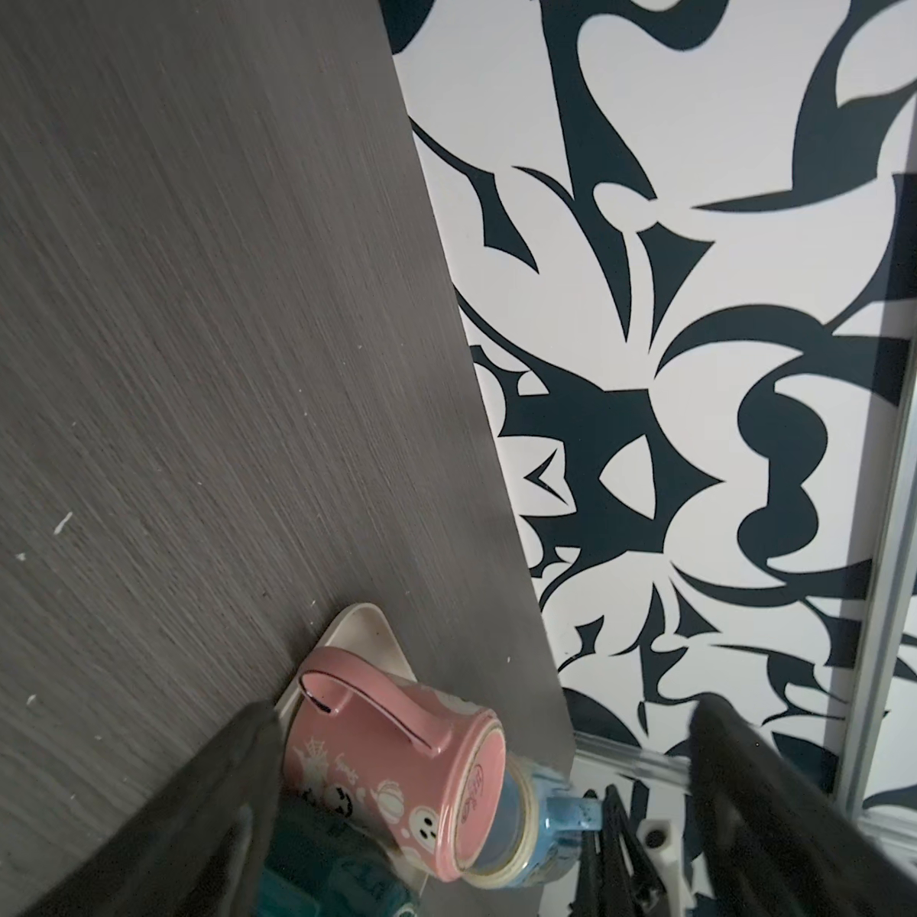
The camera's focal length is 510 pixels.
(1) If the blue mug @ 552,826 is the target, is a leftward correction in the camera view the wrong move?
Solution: Yes.
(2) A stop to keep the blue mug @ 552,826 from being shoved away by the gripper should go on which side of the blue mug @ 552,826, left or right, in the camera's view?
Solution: Right.
